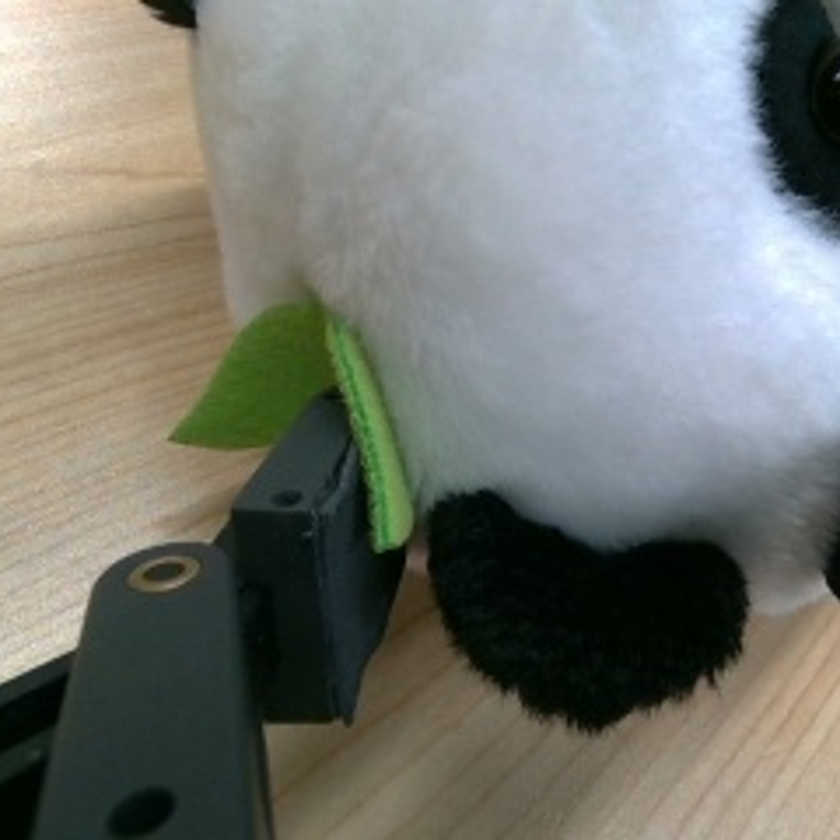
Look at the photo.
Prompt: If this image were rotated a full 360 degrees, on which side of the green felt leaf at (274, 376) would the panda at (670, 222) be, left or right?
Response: right

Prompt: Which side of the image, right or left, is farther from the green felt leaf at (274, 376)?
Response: right

